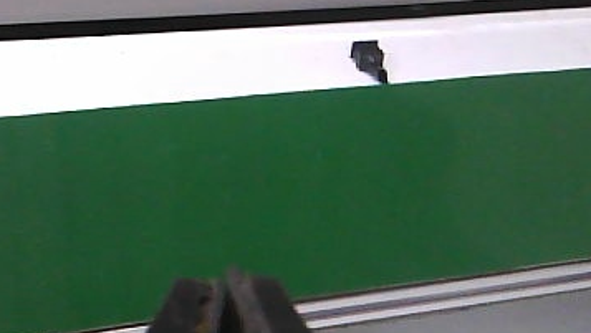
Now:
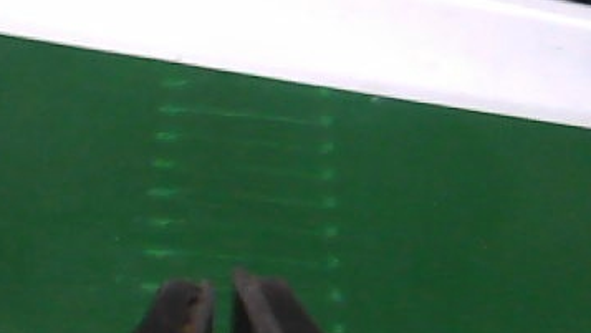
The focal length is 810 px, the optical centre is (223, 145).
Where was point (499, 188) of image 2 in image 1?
[263, 150]
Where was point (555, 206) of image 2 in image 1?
[312, 152]
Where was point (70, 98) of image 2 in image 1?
out of view
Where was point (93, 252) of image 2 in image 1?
out of view
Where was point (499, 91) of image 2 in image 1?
hidden
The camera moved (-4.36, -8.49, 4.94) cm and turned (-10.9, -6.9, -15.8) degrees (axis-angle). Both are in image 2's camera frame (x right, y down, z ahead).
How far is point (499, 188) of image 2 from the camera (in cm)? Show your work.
Match in image 1: (263, 150)
Lens distortion: small
Without the rotation = (263, 150) rotated by (10.9, 6.9, 15.8) degrees = (381, 20)
Parallax in y = 20 - 188 = -168 px
Pixels from centre = 20 - 145 = -125 px
Depth = (focal length · move down - pixels from centre · move ahead) / parallax = (810 · (-8.49) - (-125) · 4.94) / (-168) = (-6876.9 - (-617.5)) / (-168) = -6259.4 / (-168) = 37.3 cm
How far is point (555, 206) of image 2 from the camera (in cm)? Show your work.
Match in image 1: (312, 152)
Lens distortion: small
Without the rotation = (312, 152) rotated by (10.9, 6.9, 15.8) degrees = (430, 35)
Parallax in y = 35 - 206 = -171 px
Pixels from centre = 35 - 145 = -110 px
Depth = (focal length · move down - pixels from centre · move ahead) / parallax = (810 · (-8.49) - (-110) · 4.94) / (-171) = (-6876.9 - (-543.4)) / (-171) = -6333.5 / (-171) = 37.0 cm
